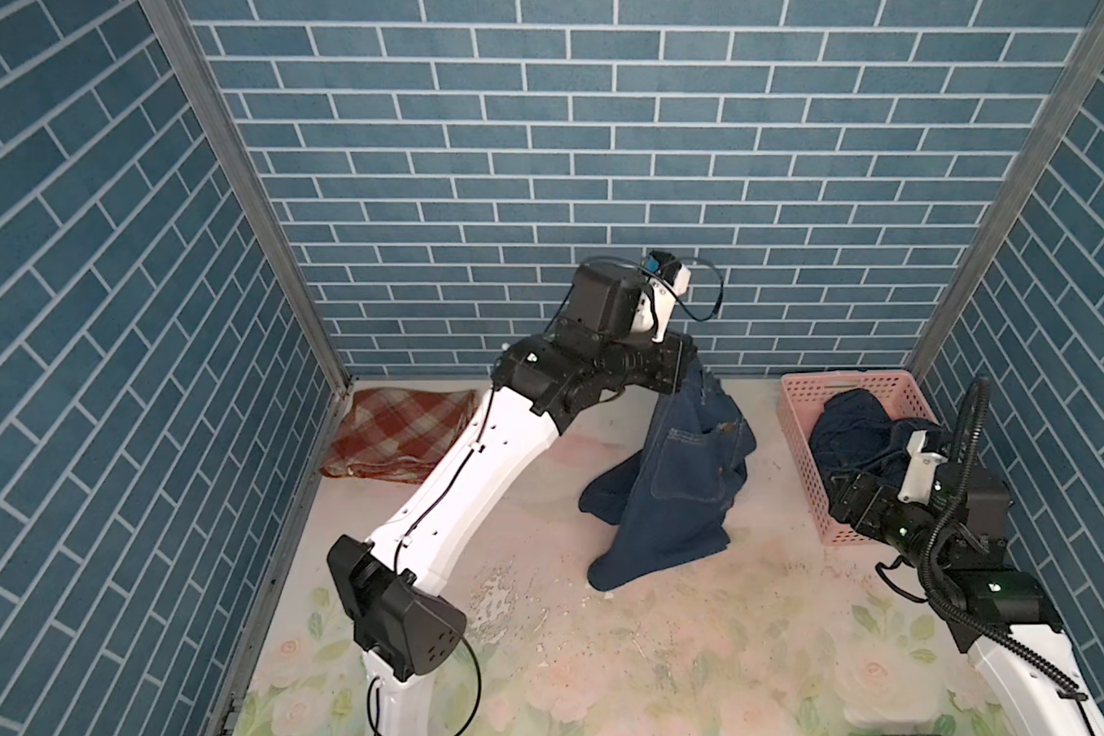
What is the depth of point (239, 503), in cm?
94.2
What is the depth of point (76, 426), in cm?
64.1
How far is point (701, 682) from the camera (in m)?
0.852
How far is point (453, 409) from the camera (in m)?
1.144
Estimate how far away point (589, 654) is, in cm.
87.7
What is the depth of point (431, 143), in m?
0.909
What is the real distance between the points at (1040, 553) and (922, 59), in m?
0.737
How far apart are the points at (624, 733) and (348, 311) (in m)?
0.888
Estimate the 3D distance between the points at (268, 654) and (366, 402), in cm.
46.1
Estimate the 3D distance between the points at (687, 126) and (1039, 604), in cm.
75.1
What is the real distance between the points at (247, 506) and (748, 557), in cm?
81.0
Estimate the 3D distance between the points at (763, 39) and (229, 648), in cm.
116.4
